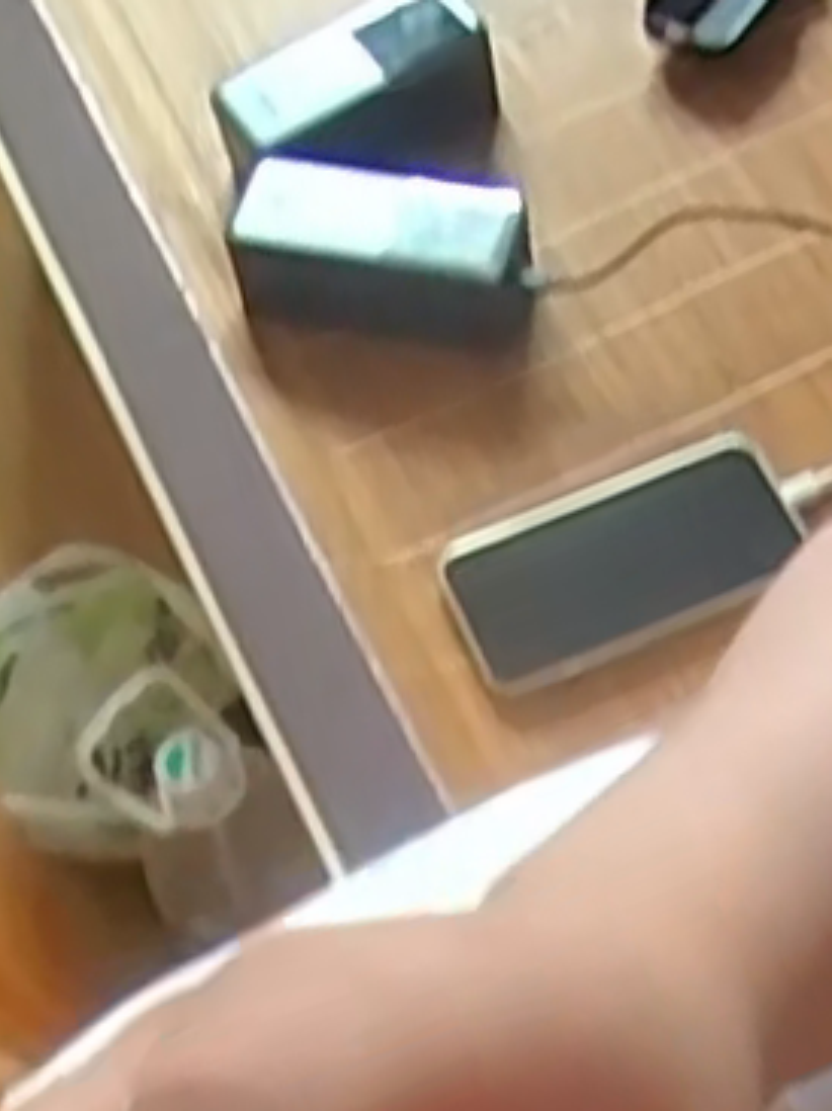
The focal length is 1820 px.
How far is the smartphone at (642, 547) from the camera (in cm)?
76.1
